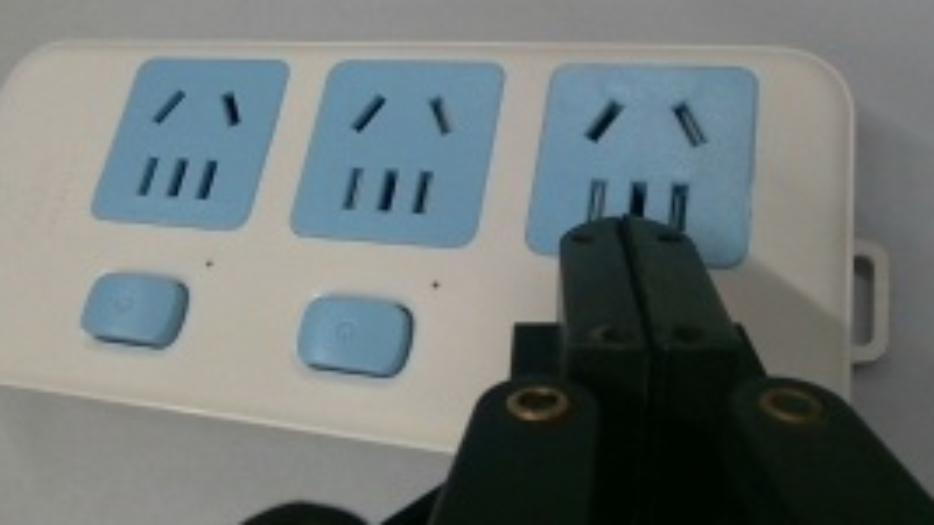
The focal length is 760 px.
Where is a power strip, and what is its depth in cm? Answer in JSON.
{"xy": [379, 232], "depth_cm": 12.6}
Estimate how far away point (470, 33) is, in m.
0.172
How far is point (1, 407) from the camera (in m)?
0.165
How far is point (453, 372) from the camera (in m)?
0.115
